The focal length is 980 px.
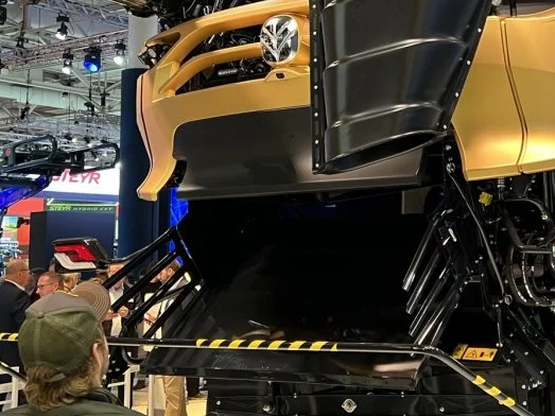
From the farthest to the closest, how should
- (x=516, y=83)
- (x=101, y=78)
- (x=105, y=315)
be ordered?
(x=101, y=78) > (x=105, y=315) > (x=516, y=83)

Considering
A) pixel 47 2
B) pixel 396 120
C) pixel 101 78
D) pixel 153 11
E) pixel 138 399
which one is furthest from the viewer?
pixel 101 78

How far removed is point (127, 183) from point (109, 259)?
6.57 metres

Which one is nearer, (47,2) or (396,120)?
(396,120)

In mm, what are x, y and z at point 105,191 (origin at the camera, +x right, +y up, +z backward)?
(-4854, 509, -28591)

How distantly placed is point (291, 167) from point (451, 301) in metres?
0.77

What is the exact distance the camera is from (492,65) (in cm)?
335

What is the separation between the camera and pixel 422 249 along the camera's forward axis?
3.55 metres

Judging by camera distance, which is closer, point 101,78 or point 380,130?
point 380,130

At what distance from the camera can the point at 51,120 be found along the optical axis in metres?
30.7

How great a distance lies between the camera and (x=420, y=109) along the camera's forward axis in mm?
2742

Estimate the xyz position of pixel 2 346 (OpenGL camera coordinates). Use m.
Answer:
(-1.09, -0.55, -4.13)

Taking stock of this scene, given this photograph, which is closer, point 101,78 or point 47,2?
point 47,2

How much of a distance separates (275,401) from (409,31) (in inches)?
67.5

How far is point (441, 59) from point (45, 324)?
1.32m

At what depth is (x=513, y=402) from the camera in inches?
124

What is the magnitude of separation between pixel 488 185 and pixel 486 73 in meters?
0.45

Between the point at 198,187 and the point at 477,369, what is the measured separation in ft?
4.36

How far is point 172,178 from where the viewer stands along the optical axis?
4.21 meters

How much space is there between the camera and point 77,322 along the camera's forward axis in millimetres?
2241

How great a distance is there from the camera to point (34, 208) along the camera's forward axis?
31.7 m

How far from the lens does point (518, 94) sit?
3.32 meters

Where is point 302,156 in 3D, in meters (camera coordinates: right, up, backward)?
(0.10, 0.19, -3.63)
